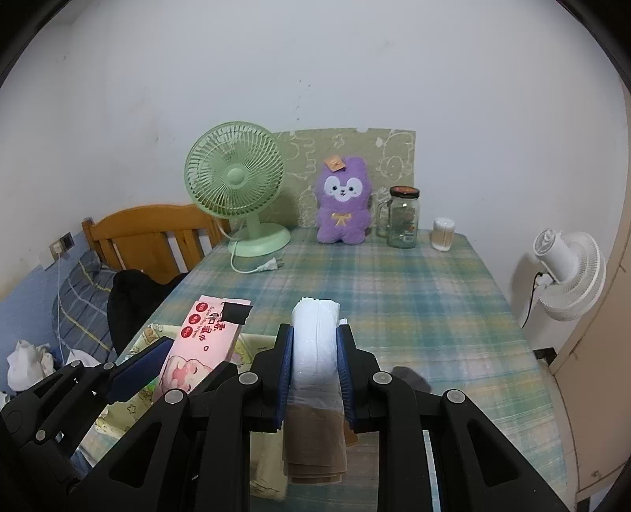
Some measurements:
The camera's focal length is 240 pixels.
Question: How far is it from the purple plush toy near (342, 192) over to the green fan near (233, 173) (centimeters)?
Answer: 25.7

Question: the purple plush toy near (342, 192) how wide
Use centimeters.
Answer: 12.3

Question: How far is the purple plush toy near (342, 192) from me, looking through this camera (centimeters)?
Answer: 55.4

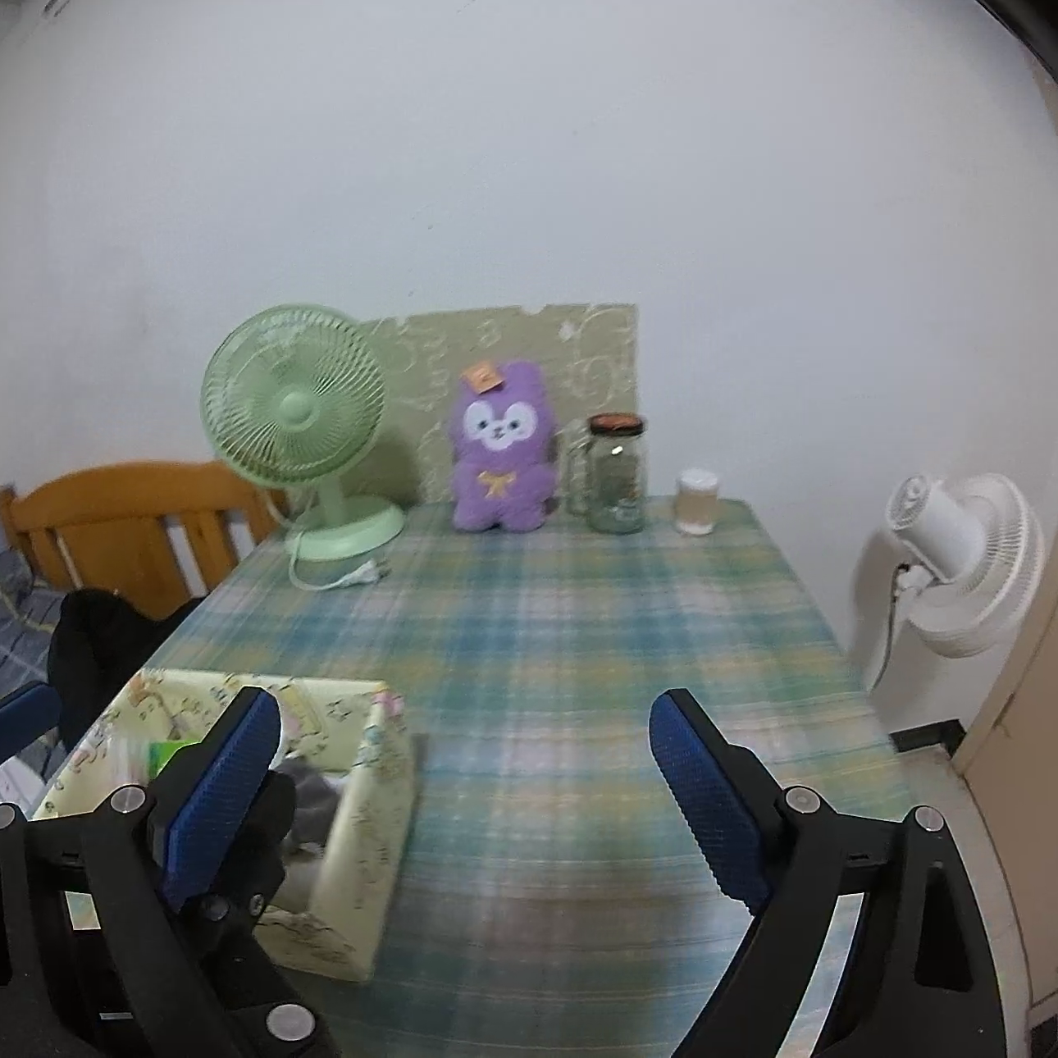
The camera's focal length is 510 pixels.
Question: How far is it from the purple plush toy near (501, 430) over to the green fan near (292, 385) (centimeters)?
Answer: 26.2

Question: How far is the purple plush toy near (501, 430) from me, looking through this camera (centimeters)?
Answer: 62.0

